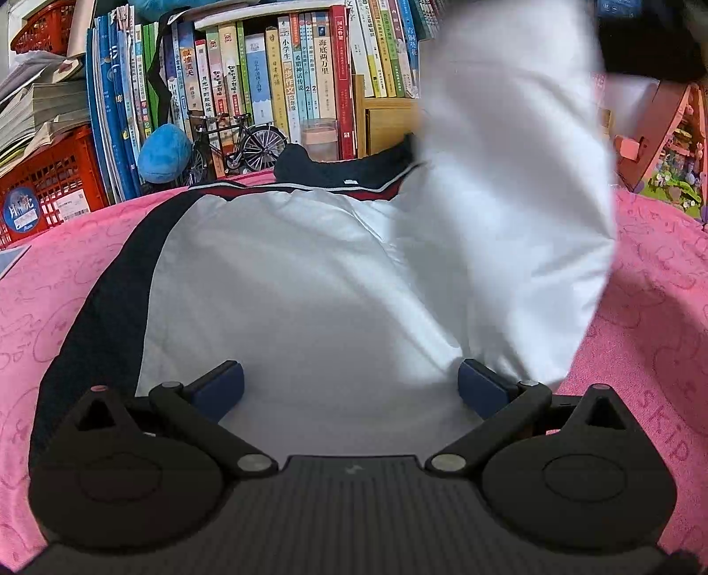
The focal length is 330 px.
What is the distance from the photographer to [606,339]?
0.175 meters

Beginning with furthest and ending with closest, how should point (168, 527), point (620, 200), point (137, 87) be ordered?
point (620, 200) → point (137, 87) → point (168, 527)

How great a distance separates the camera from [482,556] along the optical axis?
0.035m

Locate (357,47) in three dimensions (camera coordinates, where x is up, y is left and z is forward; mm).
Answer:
(353, -4, 392)

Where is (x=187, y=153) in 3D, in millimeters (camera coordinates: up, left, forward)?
(172, 212, 359)

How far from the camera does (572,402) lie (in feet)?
0.251

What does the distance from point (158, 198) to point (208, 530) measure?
421 mm

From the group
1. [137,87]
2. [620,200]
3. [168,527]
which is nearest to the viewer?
[168,527]

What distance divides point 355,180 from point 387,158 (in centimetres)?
7.2

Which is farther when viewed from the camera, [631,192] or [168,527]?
[631,192]

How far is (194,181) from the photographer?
15.48 inches

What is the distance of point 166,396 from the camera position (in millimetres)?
79

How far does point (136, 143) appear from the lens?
33.7 cm

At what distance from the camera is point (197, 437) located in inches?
2.56

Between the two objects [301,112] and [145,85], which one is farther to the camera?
[301,112]

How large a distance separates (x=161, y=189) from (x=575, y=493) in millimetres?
476

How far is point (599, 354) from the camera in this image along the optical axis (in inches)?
6.55

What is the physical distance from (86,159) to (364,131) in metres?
0.385

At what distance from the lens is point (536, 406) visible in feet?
0.248

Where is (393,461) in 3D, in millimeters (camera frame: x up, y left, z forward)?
(-36, -8, 61)

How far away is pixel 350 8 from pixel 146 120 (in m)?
0.324

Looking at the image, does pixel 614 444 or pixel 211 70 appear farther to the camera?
pixel 211 70

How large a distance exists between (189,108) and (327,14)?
224mm
